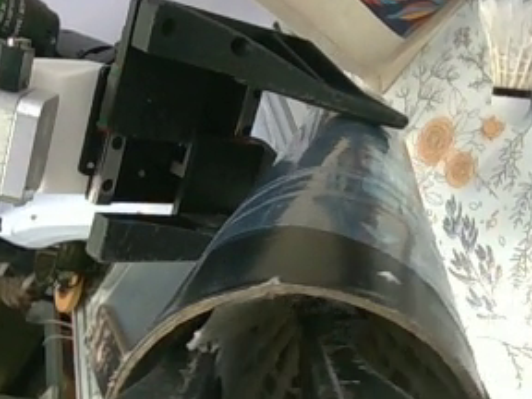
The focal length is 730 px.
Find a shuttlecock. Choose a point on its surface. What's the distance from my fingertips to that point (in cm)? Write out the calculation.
Where the fingertips would meet: pixel (260, 327), depth ≈ 14.9 cm
Shuttlecock: pixel (523, 30), depth ≈ 47.1 cm
Forward = object depth - fingertip depth = 47.1 - 14.9 = 32.2 cm
Right of the fingertips ≈ 16.8 cm
Down from the fingertips ≈ -15.2 cm
Distance = sqrt(forward^2 + right^2 + down^2) = sqrt(32.2^2 + 16.8^2 + (-15.2)^2) = 39.4 cm
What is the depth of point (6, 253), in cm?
65.6
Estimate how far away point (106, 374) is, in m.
0.95
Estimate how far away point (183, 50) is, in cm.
30.2
